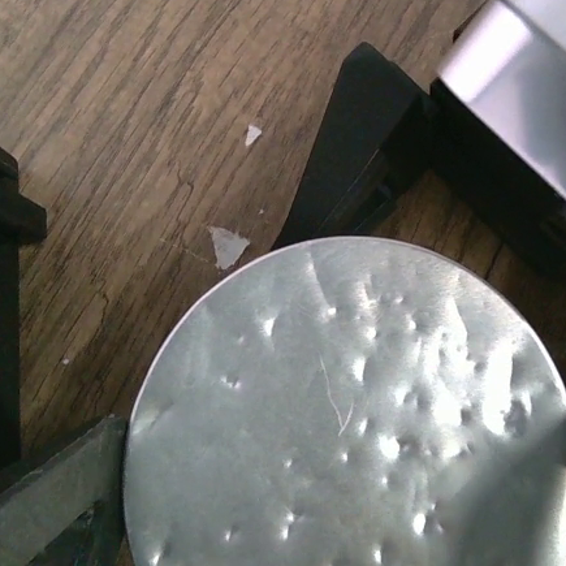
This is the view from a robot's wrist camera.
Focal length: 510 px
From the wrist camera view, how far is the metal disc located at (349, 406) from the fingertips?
8mm

